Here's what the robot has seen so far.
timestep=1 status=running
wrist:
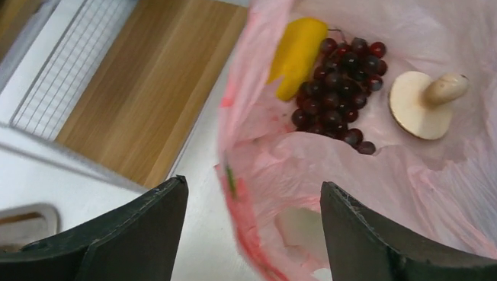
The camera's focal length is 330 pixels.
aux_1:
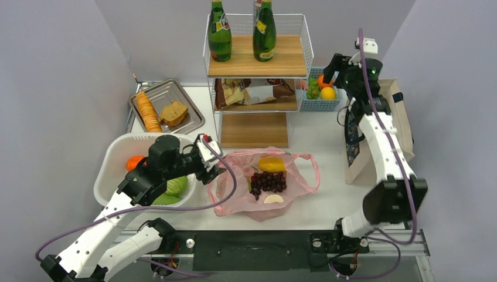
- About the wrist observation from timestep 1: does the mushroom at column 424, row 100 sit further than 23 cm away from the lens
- yep
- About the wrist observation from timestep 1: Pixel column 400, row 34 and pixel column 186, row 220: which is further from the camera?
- pixel column 186, row 220
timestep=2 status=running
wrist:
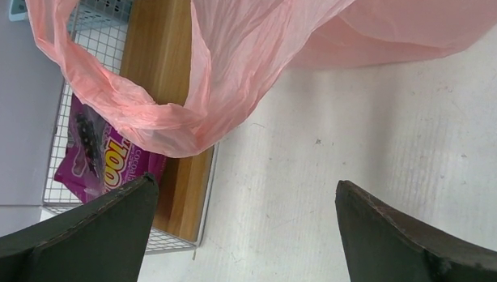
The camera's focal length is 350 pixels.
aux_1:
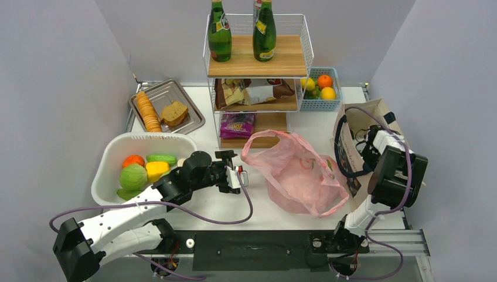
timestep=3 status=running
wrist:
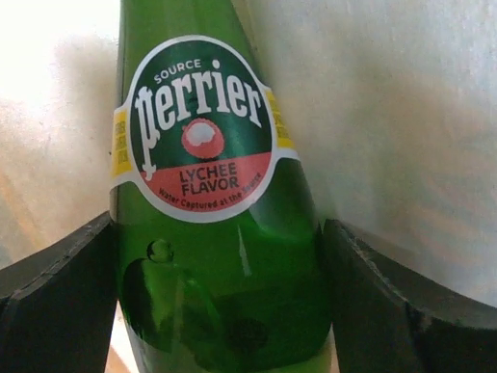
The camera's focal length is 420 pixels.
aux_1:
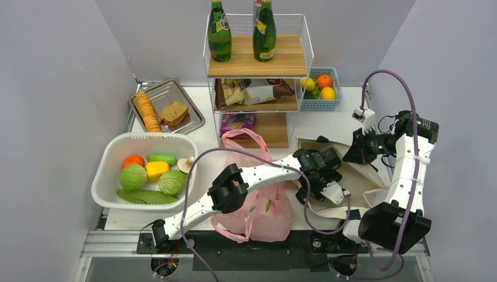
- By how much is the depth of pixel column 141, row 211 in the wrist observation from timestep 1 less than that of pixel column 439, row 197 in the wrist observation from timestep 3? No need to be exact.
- 3 cm
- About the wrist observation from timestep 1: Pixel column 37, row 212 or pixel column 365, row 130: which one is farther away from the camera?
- pixel column 37, row 212
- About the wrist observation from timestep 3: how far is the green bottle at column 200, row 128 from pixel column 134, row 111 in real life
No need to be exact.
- roughly 2 cm
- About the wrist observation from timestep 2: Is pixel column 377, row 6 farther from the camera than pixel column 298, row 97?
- nope
